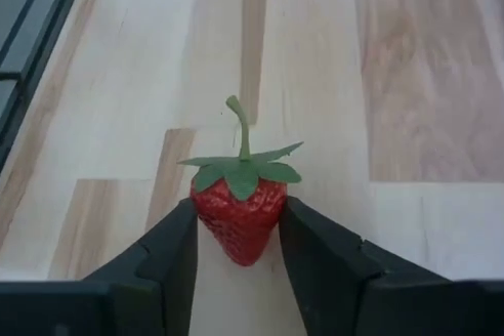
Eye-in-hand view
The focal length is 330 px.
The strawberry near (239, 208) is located 1.3 cm from the end effector's fingertips.
